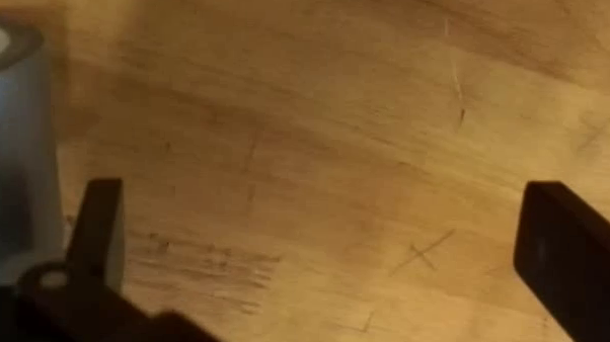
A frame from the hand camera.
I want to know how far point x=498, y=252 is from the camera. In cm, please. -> 25.3 centimeters
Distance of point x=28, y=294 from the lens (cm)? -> 10.8 centimeters
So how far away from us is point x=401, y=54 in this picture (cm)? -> 21.7 centimeters
